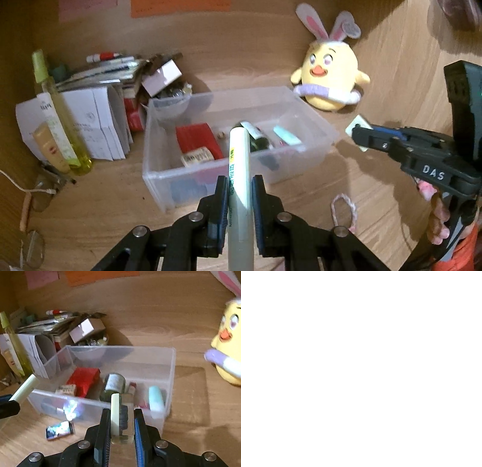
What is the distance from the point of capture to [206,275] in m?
0.278

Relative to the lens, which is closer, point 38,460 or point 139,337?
point 38,460

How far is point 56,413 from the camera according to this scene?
0.264 metres

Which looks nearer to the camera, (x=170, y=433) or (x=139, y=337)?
(x=170, y=433)

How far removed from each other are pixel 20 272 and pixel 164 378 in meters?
0.593

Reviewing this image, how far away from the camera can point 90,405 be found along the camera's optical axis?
20.4cm

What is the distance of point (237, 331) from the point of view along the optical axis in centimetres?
21.5

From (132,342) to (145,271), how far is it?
0.661 ft

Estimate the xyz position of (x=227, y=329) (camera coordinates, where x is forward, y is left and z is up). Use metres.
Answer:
(0.241, -0.199, 0.076)

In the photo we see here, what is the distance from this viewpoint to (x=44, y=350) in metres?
0.371

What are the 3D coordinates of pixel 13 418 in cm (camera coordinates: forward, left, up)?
(29.2, 24.8, -11.1)

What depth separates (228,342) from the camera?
0.235 m

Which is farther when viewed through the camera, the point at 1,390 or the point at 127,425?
the point at 1,390

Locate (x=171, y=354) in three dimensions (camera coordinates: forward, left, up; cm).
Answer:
(29.1, -9.6, 2.8)

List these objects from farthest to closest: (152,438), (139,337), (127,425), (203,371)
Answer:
(139,337) > (203,371) > (127,425) > (152,438)

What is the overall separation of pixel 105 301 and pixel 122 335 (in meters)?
0.109

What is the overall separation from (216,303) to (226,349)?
143mm

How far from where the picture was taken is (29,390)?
0.578 feet

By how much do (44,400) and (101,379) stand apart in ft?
0.483

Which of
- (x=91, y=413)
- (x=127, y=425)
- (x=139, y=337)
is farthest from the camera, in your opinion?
(x=139, y=337)

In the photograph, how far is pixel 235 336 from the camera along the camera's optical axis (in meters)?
0.220

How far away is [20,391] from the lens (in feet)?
0.554

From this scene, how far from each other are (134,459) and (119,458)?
0.071 ft
